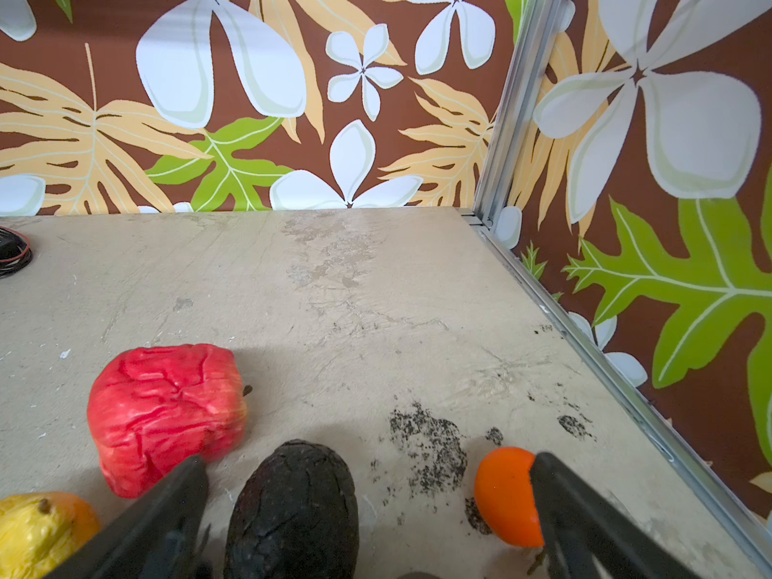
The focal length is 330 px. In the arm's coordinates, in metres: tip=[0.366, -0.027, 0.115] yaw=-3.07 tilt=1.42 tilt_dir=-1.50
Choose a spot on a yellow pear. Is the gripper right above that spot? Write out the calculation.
Yellow pear: pixel (5, 535)
Spot straight below the gripper: (358, 557)
Offset right in the picture ≈ -0.129 m
Offset up in the picture ≈ -0.002 m
Picture right, in the arm's axes = (cos(yaw), sin(yaw)) = (cos(-3.07), sin(-3.07)) = (-0.997, -0.072)
Picture up, in the arm's axes = (-sin(yaw), cos(yaw)) = (0.072, -0.997)
Move = offset right × picture right + offset up × picture up = -0.129 × (-0.997, -0.072) + (-0.002) × (0.072, -0.997) = (0.128, 0.011) m
New position = tip + move = (0.366, -0.027) + (0.128, 0.011) = (0.494, -0.016) m
Length of the move = √(0.128² + 0.011²) = 0.128 m
Lined up (within 0.02 m)? 0.128 ≥ 0.02, so no
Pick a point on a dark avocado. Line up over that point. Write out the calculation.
Dark avocado: pixel (292, 512)
Spot straight below the gripper: (358, 557)
Offset right in the picture ≈ -0.027 m
Offset up in the picture ≈ 0.009 m
Picture right, in the arm's axes = (cos(yaw), sin(yaw)) = (cos(-3.07), sin(-3.07)) = (-0.997, -0.072)
Picture up, in the arm's axes = (-sin(yaw), cos(yaw)) = (0.072, -0.997)
Move = offset right × picture right + offset up × picture up = -0.027 × (-0.997, -0.072) + 0.009 × (0.072, -0.997) = (0.028, -0.007) m
New position = tip + move = (0.366, -0.027) + (0.028, -0.007) = (0.394, -0.034) m
Length of the move = √(0.028² + (-0.007)²) = 0.029 m
Lined up to begin with (within 0.02 m)? 0.029 ≥ 0.02, so no
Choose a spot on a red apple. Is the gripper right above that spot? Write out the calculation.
Red apple: pixel (167, 410)
Spot straight below the gripper: (358, 557)
Offset right in the picture ≈ -0.092 m
Offset up in the picture ≈ 0.044 m
Picture right, in the arm's axes = (cos(yaw), sin(yaw)) = (cos(-3.07), sin(-3.07)) = (-0.997, -0.072)
Picture up, in the arm's axes = (-sin(yaw), cos(yaw)) = (0.072, -0.997)
Move = offset right × picture right + offset up × picture up = -0.092 × (-0.997, -0.072) + 0.044 × (0.072, -0.997) = (0.095, -0.037) m
New position = tip + move = (0.366, -0.027) + (0.095, -0.037) = (0.461, -0.064) m
Length of the move = √(0.095² + (-0.037)²) = 0.102 m
Lined up (within 0.02 m)? 0.102 ≥ 0.02, so no
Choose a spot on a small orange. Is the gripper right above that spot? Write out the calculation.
Small orange: pixel (506, 495)
Spot straight below the gripper: (358, 557)
Offset right in the picture ≈ 0.073 m
Offset up in the picture ≈ 0.029 m
Picture right, in the arm's axes = (cos(yaw), sin(yaw)) = (cos(-3.07), sin(-3.07)) = (-0.997, -0.072)
Picture up, in the arm's axes = (-sin(yaw), cos(yaw)) = (0.072, -0.997)
Move = offset right × picture right + offset up × picture up = 0.073 × (-0.997, -0.072) + 0.029 × (0.072, -0.997) = (-0.071, -0.034) m
New position = tip + move = (0.366, -0.027) + (-0.071, -0.034) = (0.295, -0.061) m
Length of the move = √((-0.071)² + (-0.034)²) = 0.079 m
Lined up (within 0.02 m)? 0.079 ≥ 0.02, so no
